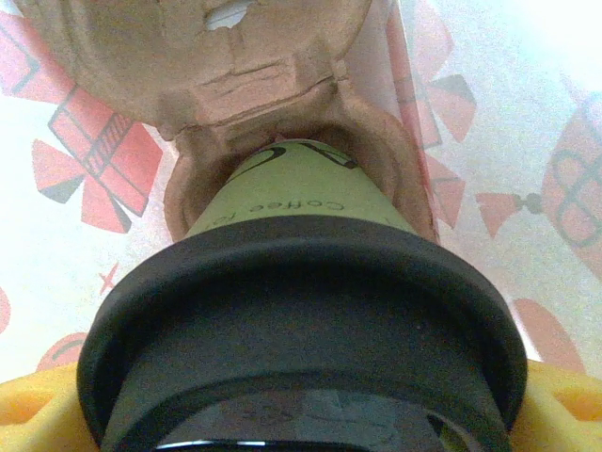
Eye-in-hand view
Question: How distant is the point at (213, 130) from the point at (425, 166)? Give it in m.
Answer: Approximately 0.105 m.

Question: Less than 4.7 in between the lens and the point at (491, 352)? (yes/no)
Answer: Yes.

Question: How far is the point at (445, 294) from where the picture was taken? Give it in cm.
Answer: About 6.0 cm.

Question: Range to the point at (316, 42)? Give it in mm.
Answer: 125 mm.

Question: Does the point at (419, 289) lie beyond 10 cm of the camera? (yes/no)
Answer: No.

